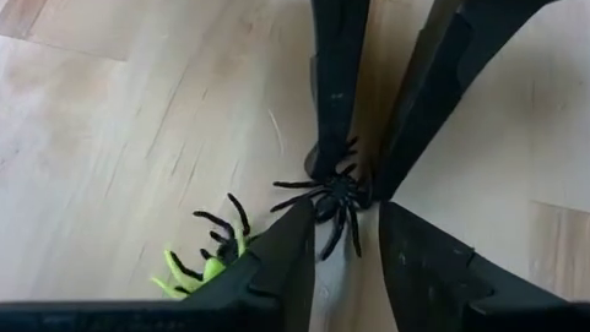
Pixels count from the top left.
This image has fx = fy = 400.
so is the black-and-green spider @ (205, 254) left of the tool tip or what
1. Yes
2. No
1
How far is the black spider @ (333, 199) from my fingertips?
0.3 inches
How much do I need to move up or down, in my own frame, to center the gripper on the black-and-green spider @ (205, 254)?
0.3 inches down
